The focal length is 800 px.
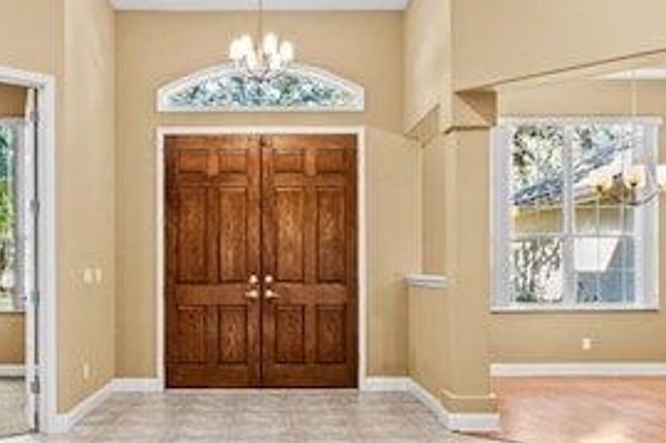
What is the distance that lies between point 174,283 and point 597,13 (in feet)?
14.4

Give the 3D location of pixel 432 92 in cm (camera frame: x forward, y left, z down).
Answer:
(666, -78, -103)

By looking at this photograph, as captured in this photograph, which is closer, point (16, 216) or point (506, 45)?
point (506, 45)

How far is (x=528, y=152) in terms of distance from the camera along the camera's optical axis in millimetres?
9610

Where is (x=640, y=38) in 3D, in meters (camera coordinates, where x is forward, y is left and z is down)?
(5.10, -1.82, -1.09)

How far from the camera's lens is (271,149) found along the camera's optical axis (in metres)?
7.83

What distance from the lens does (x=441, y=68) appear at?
6.37 m

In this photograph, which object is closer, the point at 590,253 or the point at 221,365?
the point at 221,365

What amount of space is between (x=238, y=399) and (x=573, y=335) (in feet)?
13.5

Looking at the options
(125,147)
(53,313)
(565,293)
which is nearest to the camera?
(53,313)

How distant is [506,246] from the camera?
31.1 ft

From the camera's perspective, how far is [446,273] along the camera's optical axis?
6.25 metres

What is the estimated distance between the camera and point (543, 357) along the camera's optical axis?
9.17 meters

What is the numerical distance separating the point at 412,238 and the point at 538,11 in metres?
2.81

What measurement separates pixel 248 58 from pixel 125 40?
6.77 ft

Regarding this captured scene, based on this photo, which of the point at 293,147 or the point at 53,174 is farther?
the point at 293,147

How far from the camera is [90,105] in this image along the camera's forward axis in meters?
6.64

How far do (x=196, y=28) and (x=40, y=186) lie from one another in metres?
2.72

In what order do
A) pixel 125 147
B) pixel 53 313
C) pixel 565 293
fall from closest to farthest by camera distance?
pixel 53 313 → pixel 125 147 → pixel 565 293

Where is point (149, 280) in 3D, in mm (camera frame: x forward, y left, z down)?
(7564, 1795, 584)

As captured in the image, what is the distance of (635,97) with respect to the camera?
371 inches

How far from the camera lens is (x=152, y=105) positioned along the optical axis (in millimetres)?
7660

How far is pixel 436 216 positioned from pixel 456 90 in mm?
1433
